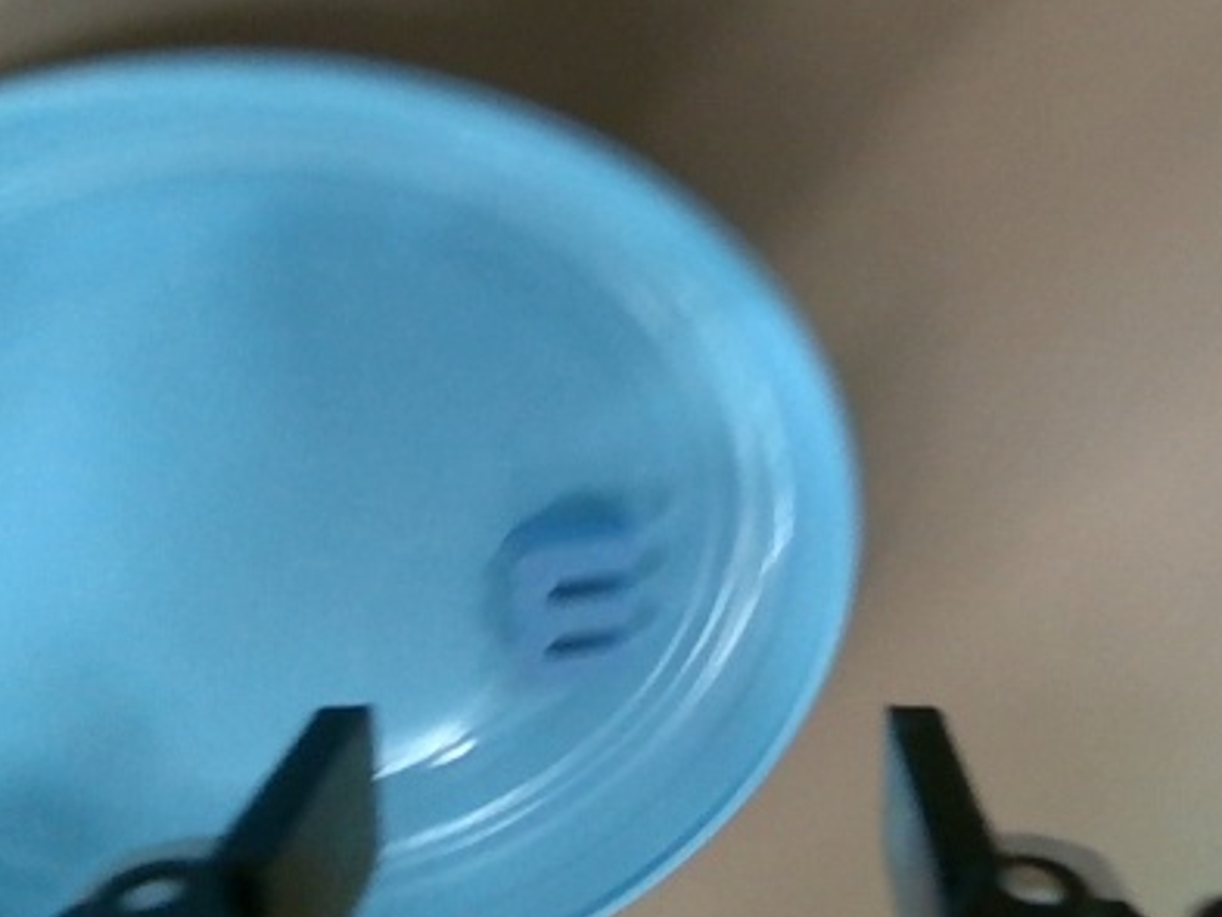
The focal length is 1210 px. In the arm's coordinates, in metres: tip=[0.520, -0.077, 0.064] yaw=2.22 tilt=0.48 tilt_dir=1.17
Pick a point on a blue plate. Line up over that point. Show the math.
Blue plate: pixel (76, 477)
Going straight down, the gripper lands at: (559, 487)
Gap right in the image ≈ -0.077 m
Gap up in the image ≈ 0.018 m
Image right, in the arm's axes = (cos(yaw), sin(yaw)) = (cos(2.22), sin(2.22)) = (-0.605, 0.797)
Image up, in the arm's axes = (-sin(yaw), cos(yaw)) = (-0.797, -0.605)
Move = gap right × image right + gap up × image up = -0.077 × (-0.605, 0.797) + 0.018 × (-0.797, -0.605) = (0.032, -0.072) m
Goal = tip + move = (0.520, -0.077) + (0.032, -0.072) = (0.552, -0.149) m
Length of the move = √(0.032² + (-0.072)²) = 0.079 m
Lined up before the move (within 0.02 m)? 0.079 ≥ 0.02, so no
